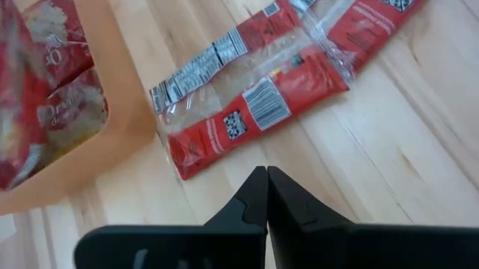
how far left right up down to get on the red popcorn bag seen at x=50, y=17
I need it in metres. 0.214 m left / 0.084 m up
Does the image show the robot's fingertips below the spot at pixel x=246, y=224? no
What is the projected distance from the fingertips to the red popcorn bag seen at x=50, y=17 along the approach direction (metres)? approximately 0.187 m
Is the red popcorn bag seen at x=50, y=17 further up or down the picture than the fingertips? up
